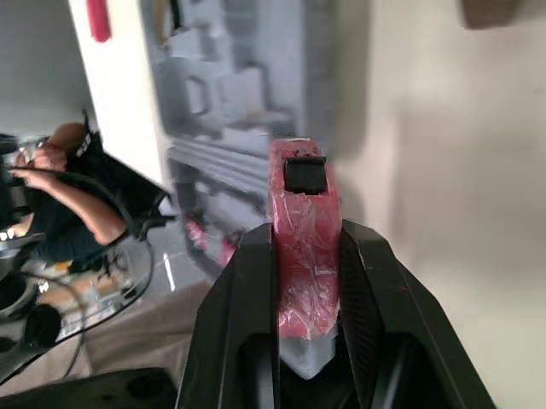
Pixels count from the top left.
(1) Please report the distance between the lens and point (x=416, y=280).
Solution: Estimated at 0.067 m.
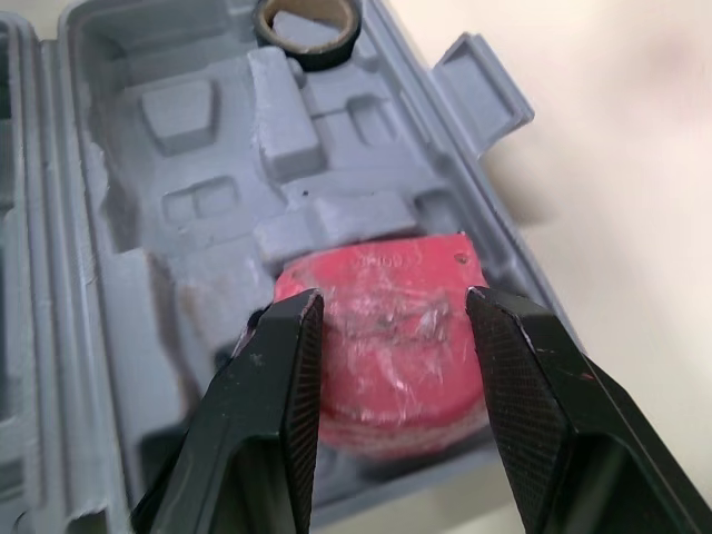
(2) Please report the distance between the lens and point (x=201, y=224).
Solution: Estimated at 0.135 m.
